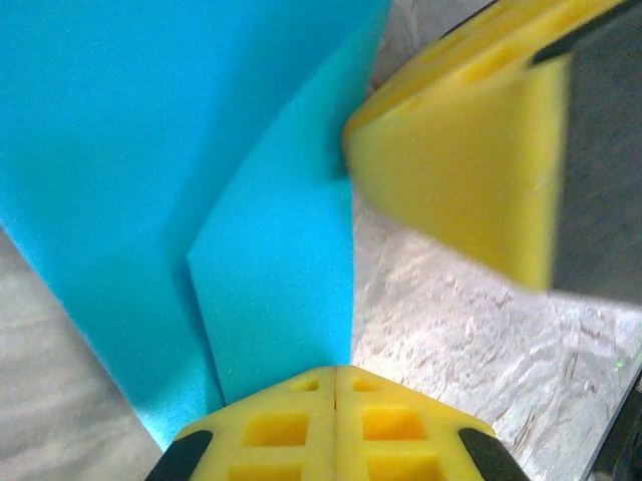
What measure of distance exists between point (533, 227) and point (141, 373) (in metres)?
0.067

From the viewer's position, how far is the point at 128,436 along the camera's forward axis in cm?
6.8

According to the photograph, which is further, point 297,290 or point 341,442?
point 297,290

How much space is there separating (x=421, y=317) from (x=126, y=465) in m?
0.082

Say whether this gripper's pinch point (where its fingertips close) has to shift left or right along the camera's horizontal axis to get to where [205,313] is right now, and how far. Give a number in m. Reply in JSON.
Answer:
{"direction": "left", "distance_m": 0.023}

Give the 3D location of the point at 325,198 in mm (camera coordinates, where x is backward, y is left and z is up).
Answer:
(-85, 0, 9)

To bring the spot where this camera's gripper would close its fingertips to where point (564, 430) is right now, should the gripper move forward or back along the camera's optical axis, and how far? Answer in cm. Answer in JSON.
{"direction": "forward", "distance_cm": 10.9}

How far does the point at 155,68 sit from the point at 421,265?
8.4cm

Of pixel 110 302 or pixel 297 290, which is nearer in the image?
pixel 110 302

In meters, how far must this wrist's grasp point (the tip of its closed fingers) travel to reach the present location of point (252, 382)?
0.022

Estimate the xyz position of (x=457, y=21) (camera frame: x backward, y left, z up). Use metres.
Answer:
(-0.115, -0.039, 0.065)

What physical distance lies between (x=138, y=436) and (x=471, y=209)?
0.227ft

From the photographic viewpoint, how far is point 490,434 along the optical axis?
0.061m

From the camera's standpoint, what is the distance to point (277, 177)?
0.254ft

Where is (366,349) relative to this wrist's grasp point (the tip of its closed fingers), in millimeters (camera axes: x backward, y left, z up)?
(-11, -9, 7)

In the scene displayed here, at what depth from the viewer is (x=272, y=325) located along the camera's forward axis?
80 mm

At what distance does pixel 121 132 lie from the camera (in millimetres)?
61

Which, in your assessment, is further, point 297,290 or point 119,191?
point 297,290

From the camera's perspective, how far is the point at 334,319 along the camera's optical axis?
0.299ft

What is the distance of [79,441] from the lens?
0.208 ft

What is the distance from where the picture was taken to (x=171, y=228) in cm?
6.6

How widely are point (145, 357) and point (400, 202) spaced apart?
0.053 m

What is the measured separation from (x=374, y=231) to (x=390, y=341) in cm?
3.2

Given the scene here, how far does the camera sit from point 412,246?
0.111 m

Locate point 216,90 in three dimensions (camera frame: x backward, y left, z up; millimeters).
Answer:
(-69, 19, 26)
